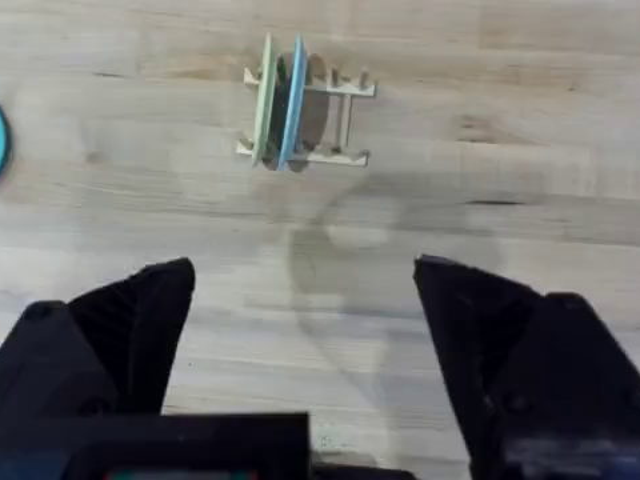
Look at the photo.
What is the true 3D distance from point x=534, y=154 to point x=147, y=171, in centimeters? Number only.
38.4
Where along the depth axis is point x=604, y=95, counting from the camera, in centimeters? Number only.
48.1
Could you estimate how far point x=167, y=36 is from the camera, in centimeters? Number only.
48.0
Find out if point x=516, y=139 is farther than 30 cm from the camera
yes
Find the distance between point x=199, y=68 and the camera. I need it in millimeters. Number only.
481
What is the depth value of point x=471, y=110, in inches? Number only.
19.0
